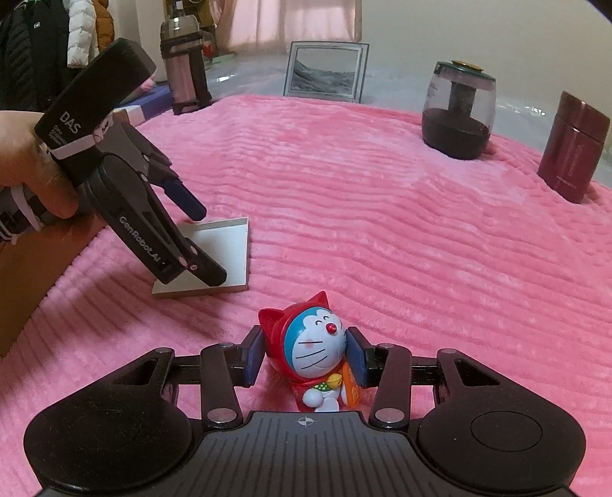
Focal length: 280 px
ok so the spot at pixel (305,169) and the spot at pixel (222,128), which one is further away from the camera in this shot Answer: The spot at pixel (222,128).
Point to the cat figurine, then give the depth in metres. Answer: (316,359), 0.12 m
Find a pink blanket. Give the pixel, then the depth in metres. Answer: (383,229), 0.27 m
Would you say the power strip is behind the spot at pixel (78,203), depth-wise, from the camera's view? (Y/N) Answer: I don't see any power strip in this image.
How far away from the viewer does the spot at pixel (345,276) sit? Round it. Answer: 0.23 m.
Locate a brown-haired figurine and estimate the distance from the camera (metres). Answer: I can't spot any brown-haired figurine.
